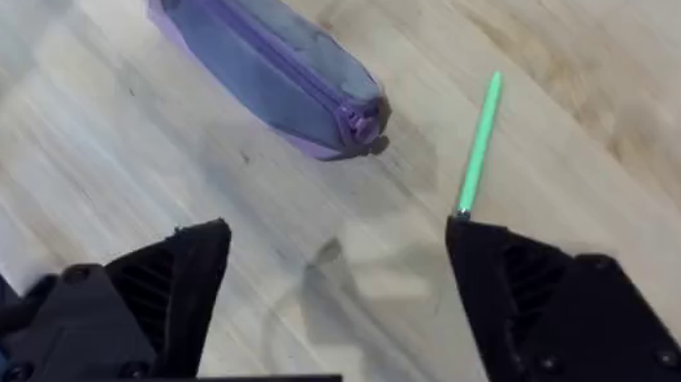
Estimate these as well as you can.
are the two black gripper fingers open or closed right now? The gripper fingers are open, with a wide gap between them.
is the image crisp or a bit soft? The image is a bit soft and blurry, with little fine detail.
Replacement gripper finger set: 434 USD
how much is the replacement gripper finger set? The replacement gripper finger set costs 434 USD.
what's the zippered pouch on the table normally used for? It's normally used to hold small items such as pens and pencils.
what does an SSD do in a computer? An SSD stores data and programs on flash memory, even when the power is off.
What depth would a depth sensor at the camera report for the spot at pixel (27, 157) (m)? Format: JSON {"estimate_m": 0.433}
